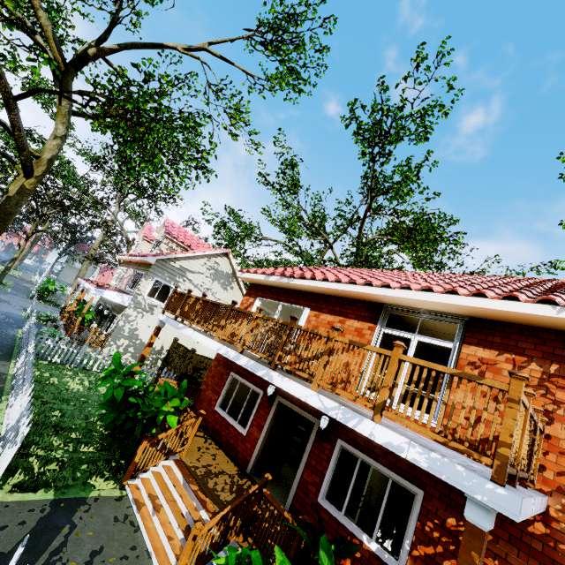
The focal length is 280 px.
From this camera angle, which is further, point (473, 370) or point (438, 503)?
point (473, 370)

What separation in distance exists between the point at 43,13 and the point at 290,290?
11.4m

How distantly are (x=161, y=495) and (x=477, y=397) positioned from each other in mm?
6615

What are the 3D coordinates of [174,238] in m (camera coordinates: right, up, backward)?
(-7.07, 2.86, -18.47)

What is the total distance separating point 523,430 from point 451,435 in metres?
2.50

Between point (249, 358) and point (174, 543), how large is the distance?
3.51m

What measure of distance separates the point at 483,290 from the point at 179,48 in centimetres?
1210

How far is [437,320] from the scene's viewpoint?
6.64 meters

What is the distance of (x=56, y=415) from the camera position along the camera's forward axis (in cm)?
831

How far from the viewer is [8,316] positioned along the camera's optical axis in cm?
1667

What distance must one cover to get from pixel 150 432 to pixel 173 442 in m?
0.91

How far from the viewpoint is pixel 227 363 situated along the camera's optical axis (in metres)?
11.0

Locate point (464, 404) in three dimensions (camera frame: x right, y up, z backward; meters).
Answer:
(2.03, -1.36, -3.14)

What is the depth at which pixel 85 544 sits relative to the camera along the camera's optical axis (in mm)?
4742

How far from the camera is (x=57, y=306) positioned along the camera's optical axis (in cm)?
2725

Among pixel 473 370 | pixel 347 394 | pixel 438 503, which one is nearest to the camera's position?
pixel 347 394

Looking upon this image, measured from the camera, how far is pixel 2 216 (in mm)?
8227

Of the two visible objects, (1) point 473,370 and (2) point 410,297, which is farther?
(2) point 410,297

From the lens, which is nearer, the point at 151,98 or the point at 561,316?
the point at 561,316

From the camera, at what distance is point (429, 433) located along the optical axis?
3.22m

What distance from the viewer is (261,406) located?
8867 millimetres

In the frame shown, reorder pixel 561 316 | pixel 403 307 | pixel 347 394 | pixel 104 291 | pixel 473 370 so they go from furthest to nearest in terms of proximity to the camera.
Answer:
pixel 104 291 > pixel 403 307 > pixel 473 370 > pixel 561 316 > pixel 347 394

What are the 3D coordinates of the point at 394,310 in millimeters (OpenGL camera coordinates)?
(2937, -731, -7430)
